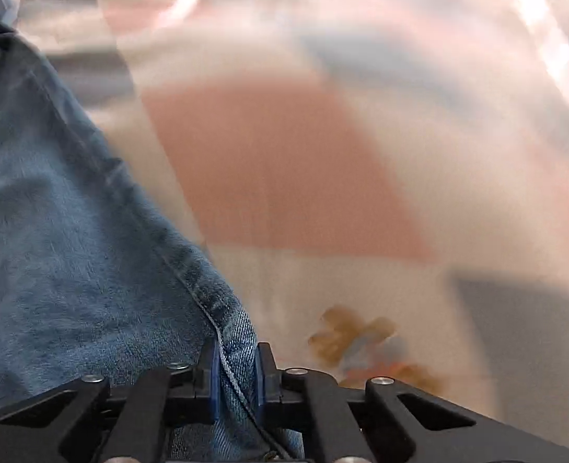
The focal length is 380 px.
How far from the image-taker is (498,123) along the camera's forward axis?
26.2 centimetres

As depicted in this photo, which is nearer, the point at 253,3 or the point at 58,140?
the point at 58,140

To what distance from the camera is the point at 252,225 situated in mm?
210

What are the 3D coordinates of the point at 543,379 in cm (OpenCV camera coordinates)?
(15.9, 8.3, 18.2)

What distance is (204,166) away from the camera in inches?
8.74

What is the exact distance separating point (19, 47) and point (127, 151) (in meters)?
0.170

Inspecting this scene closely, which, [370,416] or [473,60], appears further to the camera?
[473,60]

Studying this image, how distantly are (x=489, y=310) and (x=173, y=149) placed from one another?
21.0 cm

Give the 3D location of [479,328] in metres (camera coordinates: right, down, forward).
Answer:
(0.111, 0.051, 0.192)

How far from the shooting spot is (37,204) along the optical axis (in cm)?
18.8

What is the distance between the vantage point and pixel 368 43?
0.281 metres

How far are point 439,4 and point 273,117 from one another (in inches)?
13.85

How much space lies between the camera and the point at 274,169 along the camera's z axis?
220 mm

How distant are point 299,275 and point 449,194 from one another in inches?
4.11

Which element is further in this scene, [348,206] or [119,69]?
[119,69]

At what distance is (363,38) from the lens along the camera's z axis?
28.4cm

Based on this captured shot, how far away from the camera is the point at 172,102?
24.1cm
